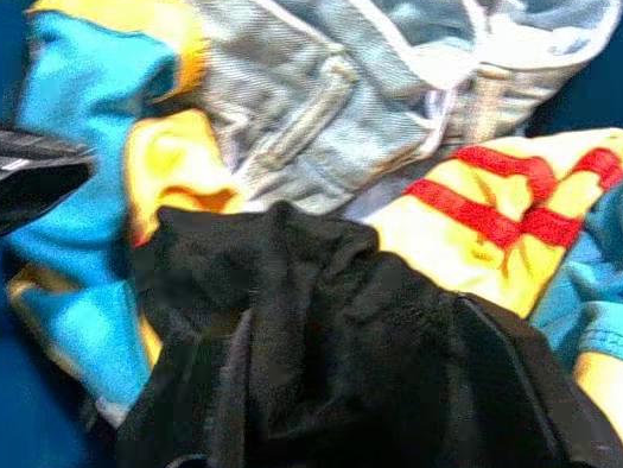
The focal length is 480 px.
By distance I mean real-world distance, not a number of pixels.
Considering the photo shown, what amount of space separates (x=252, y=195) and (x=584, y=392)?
15.6cm

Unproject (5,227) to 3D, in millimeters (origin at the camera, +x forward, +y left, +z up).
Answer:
(119, 77, 2)

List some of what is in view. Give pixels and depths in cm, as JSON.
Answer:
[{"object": "black garment", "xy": [330, 346], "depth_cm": 10.4}]

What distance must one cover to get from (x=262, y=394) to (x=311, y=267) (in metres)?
0.034

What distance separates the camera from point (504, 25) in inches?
7.50

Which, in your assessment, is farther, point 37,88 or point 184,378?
point 37,88

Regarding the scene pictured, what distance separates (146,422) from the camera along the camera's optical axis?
0.068m

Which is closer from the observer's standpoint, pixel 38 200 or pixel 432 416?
pixel 432 416

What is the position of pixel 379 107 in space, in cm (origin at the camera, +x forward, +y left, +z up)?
(17.5, -2.4, 4.5)

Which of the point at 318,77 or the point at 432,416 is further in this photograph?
the point at 318,77

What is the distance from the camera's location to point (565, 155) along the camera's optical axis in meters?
0.178

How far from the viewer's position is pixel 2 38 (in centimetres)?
17.9

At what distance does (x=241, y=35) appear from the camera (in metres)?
0.162

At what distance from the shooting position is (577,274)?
0.154 metres

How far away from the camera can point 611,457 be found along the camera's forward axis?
0.063 m

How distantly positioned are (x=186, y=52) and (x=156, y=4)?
1.7 cm

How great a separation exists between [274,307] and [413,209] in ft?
0.370

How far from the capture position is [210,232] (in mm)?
118
